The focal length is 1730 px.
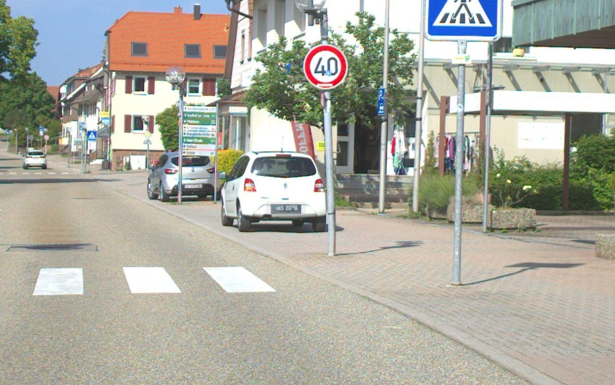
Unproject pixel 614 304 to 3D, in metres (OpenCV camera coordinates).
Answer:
(2.89, 1.05, 16.39)

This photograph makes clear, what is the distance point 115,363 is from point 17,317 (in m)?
3.49

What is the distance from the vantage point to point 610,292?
17776 mm

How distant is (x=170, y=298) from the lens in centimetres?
1728

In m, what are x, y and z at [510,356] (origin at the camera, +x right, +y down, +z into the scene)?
(1.45, 1.16, 12.34)

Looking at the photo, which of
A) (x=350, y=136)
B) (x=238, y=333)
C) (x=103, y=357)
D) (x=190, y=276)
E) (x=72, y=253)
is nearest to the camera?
(x=103, y=357)

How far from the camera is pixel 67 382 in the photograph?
11164mm

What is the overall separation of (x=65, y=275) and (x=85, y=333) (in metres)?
6.28

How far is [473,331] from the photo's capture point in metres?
14.0

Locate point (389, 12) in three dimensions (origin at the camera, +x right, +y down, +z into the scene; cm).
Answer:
(223, -488, 4725)

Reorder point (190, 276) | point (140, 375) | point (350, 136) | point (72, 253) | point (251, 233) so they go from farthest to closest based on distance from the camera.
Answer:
point (350, 136), point (251, 233), point (72, 253), point (190, 276), point (140, 375)

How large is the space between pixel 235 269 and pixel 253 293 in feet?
11.8

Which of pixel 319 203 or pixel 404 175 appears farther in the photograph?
pixel 404 175

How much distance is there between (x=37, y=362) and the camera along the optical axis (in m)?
12.1

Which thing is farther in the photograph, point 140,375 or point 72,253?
point 72,253

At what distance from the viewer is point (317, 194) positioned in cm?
3133

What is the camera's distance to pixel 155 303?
16689mm

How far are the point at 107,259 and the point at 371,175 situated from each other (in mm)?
24050

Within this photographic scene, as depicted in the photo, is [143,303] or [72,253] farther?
[72,253]

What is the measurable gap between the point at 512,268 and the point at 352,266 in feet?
6.97

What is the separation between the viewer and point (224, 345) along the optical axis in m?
13.3

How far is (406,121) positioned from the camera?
4861 centimetres

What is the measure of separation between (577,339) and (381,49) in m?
28.8
